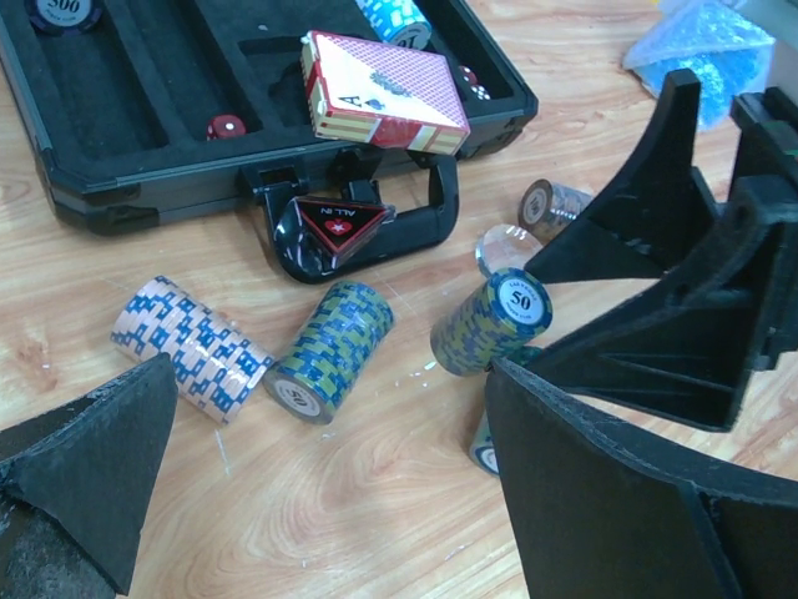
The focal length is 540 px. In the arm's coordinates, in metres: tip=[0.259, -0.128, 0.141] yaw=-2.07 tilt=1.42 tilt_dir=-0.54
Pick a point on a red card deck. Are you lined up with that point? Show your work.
Red card deck: pixel (382, 92)
Where the gripper would land if it went straight down: (247, 472)
Gap right in the image ~ 0.045 m
Gap up in the image ~ 0.195 m
Image right, in the arm's axes = (cos(yaw), sin(yaw)) = (cos(-2.07), sin(-2.07)) = (-0.479, -0.878)
Image up, in the arm's axes = (-sin(yaw), cos(yaw)) = (0.878, -0.479)
Move = gap right * image right + gap up * image up = 0.045 * (-0.479, -0.878) + 0.195 * (0.878, -0.479) = (0.150, -0.133) m
Target = tip + move = (0.259, -0.128) + (0.150, -0.133) = (0.409, -0.261) m
Length of the move = sqrt(0.150**2 + (-0.133)**2) = 0.200 m
Lined up (within 0.02 m)? 0.200 >= 0.02, so no
